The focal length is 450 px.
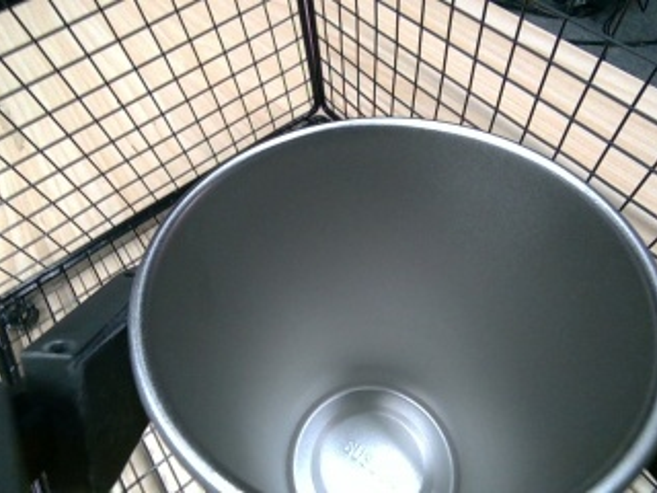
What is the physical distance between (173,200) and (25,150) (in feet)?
0.389

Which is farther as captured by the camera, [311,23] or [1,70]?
[1,70]

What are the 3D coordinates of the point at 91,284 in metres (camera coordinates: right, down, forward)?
(-0.119, 0.019, 0.221)

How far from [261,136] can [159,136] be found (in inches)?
2.60

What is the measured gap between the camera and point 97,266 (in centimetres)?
22.7

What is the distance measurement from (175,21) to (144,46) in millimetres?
33

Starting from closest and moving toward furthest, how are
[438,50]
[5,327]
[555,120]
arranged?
[5,327] < [555,120] < [438,50]

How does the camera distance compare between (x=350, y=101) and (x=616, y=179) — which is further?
(x=350, y=101)

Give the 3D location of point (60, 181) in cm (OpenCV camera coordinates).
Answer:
(-16.0, -3.9, 26.3)

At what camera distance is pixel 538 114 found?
255 millimetres

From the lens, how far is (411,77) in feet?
0.916

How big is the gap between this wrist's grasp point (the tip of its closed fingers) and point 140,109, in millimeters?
240

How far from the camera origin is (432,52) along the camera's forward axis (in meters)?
0.288

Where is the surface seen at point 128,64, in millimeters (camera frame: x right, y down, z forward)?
(-143, -130, 314)

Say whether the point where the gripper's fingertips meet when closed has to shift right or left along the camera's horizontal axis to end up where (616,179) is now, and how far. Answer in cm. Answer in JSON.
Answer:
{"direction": "right", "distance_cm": 13.9}

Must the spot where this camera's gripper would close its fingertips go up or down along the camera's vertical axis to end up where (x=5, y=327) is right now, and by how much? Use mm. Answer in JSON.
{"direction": "down", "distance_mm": 30}

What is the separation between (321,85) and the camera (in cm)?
24.8

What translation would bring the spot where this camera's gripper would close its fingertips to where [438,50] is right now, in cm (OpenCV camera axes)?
(6.3, -13.5, 17.6)

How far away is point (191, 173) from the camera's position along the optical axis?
255mm

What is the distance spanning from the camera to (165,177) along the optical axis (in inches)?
10.10

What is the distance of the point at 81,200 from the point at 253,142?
10.5 centimetres

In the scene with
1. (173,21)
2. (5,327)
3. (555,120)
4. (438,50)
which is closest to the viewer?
(5,327)

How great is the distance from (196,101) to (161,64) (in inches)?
2.09

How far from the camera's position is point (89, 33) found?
338 millimetres

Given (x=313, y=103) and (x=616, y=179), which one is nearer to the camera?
(x=616, y=179)

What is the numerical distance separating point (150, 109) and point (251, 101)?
67 millimetres

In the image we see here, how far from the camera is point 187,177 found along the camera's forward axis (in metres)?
0.254
